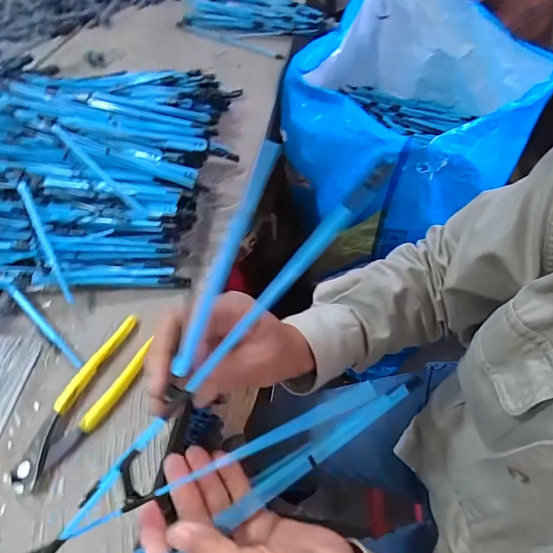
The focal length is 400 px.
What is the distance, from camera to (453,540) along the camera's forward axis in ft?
1.250

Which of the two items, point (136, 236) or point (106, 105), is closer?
point (136, 236)

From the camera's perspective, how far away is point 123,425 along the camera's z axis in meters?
0.364

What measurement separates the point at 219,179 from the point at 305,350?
1.020 feet

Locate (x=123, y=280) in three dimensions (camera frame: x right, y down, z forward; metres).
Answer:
(-0.164, 0.004, 0.432)

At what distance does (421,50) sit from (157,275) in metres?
0.632

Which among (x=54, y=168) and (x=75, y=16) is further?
(x=75, y=16)

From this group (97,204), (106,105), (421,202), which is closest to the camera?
(97,204)

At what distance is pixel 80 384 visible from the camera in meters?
0.375

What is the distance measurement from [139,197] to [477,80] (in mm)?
621

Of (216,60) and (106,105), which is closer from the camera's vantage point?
(106,105)

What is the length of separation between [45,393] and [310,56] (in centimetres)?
60.7

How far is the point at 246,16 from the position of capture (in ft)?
2.332

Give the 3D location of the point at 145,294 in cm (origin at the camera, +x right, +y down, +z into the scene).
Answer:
(-14.1, 2.0, 43.7)

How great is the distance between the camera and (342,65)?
76.8 cm

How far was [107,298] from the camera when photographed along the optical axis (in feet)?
1.445

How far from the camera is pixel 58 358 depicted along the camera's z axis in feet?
1.336

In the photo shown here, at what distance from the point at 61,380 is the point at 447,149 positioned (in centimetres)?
48.9

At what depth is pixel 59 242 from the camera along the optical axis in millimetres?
436

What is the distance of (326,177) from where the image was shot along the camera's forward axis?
2.044 feet

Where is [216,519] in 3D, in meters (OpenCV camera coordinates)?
(-0.038, 0.155, 0.256)

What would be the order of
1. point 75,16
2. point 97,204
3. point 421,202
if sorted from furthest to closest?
1. point 75,16
2. point 421,202
3. point 97,204

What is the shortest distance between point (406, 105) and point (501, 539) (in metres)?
0.716
